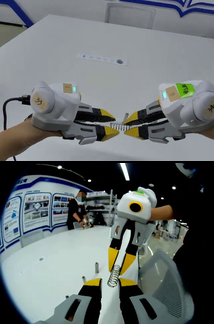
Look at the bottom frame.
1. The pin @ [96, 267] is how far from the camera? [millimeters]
Around 307 millimeters
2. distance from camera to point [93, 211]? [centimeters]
Around 232.2 centimeters
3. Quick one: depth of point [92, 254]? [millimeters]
Around 479 millimeters
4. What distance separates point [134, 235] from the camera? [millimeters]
Around 147 millimeters
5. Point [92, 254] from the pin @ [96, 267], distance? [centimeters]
Around 18.5 centimeters
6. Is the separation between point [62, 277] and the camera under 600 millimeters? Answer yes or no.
Yes
